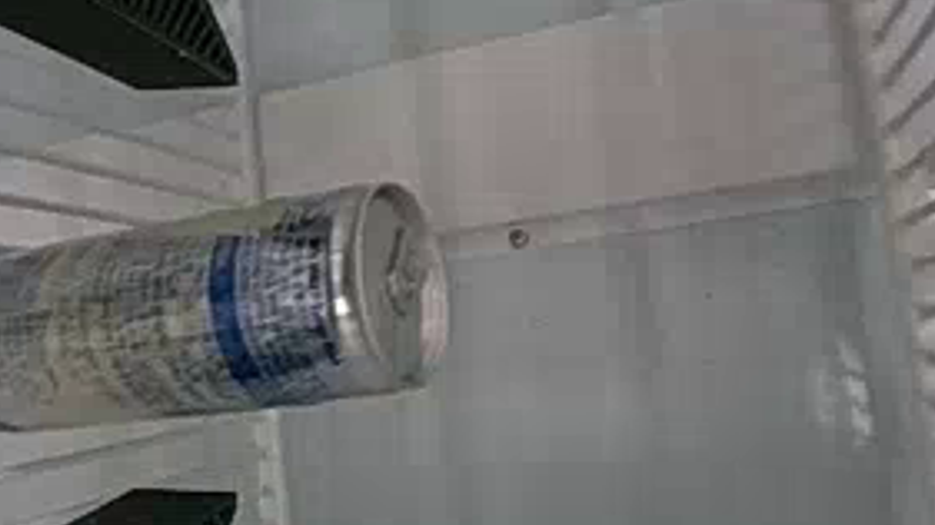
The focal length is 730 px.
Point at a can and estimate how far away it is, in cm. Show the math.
Pixel: (138, 304)
Opposite edges: (170, 219), (198, 413)
Size in pixels = √((198 − 170)² + (413 − 219)²) = 196 px
Actual size ≈ 5.0 cm
Distance = focal length × actual size / size in pixels = 730 × 5.0 / 196 = 18.6 cm
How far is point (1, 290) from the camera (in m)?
0.187
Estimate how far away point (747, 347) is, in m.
0.308
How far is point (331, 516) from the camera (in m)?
0.357
